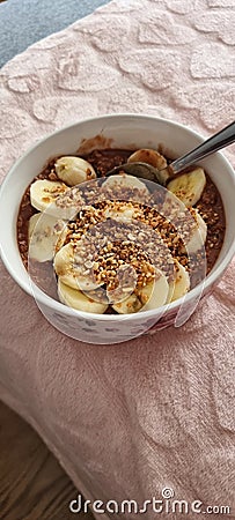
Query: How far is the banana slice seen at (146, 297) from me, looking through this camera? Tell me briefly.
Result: Its depth is about 25 inches.
